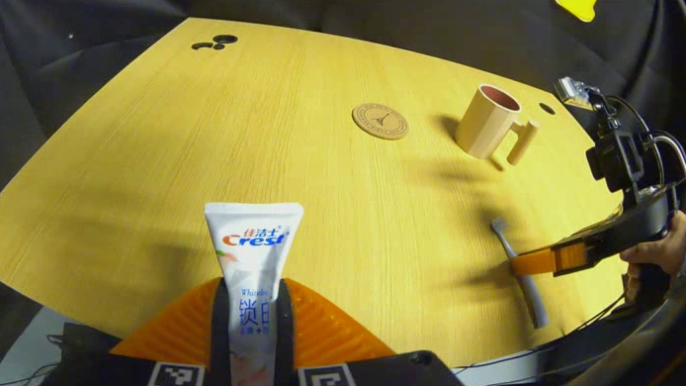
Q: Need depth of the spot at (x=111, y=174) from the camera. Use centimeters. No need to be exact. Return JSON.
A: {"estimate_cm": 28}
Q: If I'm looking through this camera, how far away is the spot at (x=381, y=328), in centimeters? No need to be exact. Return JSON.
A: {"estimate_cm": 27}
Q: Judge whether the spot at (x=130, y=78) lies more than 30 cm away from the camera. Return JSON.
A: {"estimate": true}
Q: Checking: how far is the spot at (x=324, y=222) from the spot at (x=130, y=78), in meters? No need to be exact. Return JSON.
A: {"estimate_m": 0.42}
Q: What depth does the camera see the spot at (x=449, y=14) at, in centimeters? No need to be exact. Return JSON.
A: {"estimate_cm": 63}
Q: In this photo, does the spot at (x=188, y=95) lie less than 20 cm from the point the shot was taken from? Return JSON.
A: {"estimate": false}
